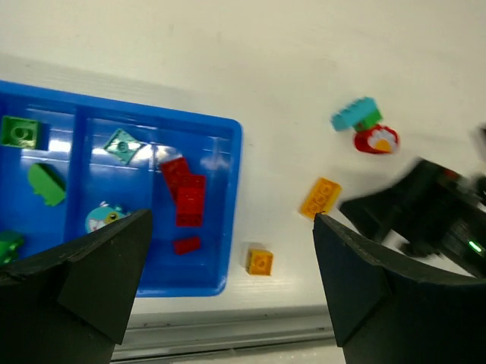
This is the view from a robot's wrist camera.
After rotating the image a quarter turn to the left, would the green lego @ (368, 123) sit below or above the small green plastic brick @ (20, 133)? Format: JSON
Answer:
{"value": "above"}
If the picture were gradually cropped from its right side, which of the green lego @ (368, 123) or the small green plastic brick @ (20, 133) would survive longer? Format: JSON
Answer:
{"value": "the small green plastic brick"}
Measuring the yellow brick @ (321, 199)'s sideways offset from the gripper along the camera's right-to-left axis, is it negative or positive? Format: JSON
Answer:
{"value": "negative"}
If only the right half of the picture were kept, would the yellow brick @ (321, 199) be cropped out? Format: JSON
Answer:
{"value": "no"}
